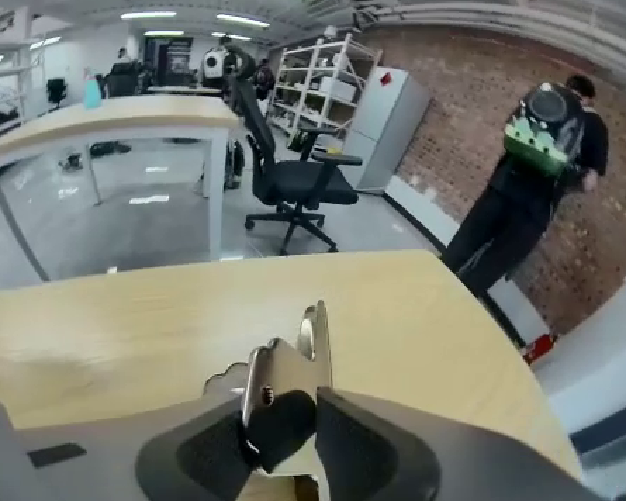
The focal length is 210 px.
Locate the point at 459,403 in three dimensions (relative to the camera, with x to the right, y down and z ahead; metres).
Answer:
(0.139, 0.133, 0.146)

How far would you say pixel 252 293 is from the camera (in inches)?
6.88

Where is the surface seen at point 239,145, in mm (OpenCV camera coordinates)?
(-583, -881, 1640)

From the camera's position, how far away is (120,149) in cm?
202.6

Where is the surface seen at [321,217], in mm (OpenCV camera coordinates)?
(68, -264, 1704)

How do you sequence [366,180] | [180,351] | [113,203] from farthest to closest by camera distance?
[366,180] > [113,203] > [180,351]

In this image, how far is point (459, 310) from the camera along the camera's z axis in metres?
0.254

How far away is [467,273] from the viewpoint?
1154mm

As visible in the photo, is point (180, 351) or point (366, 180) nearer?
point (180, 351)

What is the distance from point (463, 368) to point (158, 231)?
1.590 metres

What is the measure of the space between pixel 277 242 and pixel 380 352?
130.1cm

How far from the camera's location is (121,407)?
0.248ft

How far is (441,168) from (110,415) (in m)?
2.774

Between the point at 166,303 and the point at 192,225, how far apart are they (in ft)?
4.645

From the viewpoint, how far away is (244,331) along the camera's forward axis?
145mm

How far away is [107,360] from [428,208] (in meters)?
2.692

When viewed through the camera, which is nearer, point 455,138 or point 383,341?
point 383,341

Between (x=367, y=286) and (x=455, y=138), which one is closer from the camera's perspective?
(x=367, y=286)

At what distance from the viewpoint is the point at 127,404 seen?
0.256 feet

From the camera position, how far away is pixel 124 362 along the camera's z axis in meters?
0.096

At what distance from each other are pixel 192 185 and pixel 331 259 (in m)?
1.957

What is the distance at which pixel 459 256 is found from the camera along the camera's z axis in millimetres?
1188

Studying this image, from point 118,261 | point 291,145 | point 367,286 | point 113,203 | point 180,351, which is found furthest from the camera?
point 291,145
